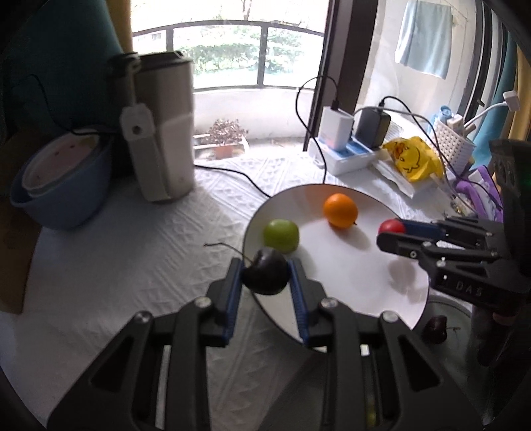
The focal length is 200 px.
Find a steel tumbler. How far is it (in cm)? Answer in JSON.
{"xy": [164, 129], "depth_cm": 15.3}
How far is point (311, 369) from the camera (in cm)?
11.5
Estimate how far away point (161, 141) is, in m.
0.158
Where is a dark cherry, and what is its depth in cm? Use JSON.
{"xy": [265, 276], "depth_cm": 10.7}
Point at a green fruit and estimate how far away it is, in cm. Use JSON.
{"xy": [280, 235], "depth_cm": 16.4}
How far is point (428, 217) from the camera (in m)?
0.237
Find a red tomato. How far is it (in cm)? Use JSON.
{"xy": [392, 227], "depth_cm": 15.6}
